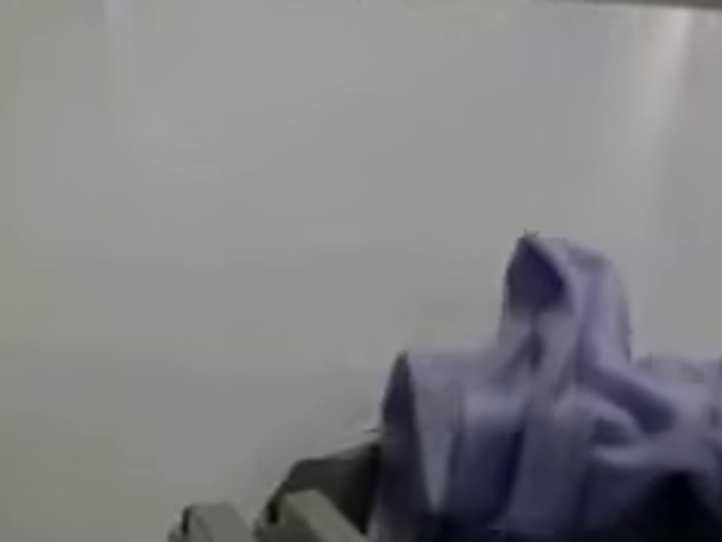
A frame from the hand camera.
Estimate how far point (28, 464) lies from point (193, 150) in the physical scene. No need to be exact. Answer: approx 18 centimetres
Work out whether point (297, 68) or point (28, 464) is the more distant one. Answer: Point (297, 68).
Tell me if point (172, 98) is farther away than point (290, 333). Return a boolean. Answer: true
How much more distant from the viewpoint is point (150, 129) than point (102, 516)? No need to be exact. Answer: Point (150, 129) is farther by 19 centimetres.
